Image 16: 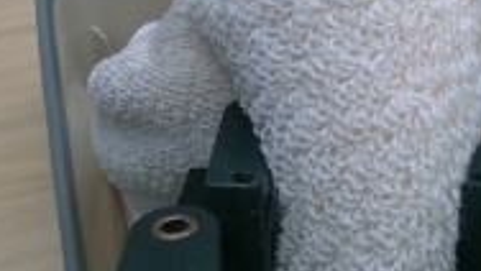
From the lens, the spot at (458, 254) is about 0.080 m away.
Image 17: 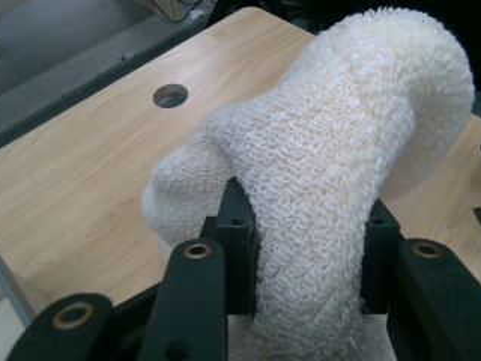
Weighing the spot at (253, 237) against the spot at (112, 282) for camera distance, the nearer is the spot at (253, 237).
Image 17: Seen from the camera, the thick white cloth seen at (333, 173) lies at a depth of 0.081 m.
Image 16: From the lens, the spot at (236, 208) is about 0.079 m away.
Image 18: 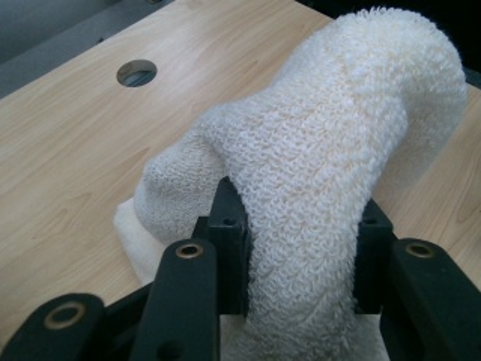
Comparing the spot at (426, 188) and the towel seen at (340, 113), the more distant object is the spot at (426, 188).
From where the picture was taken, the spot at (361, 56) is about 0.090 m away.
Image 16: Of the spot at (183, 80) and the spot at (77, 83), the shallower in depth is the spot at (183, 80).
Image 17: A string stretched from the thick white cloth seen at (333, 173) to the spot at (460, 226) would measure 0.330 m.
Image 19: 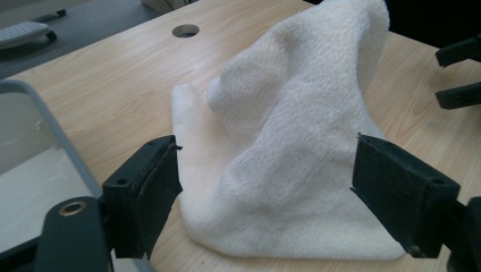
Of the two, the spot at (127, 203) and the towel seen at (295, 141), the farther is the towel seen at (295, 141).
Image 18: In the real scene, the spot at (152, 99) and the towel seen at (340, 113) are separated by 0.327 m, point to point.
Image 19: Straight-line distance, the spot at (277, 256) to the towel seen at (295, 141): 0.101 m.
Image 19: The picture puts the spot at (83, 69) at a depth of 0.376 m.
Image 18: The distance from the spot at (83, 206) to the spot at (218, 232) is 0.273 m.
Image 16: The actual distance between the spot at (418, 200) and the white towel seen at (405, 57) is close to 0.021 m.
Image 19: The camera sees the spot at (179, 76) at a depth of 0.362 m.
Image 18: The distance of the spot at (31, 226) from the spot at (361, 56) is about 0.318 m.
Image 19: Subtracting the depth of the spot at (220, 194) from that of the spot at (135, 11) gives 1.585 m.
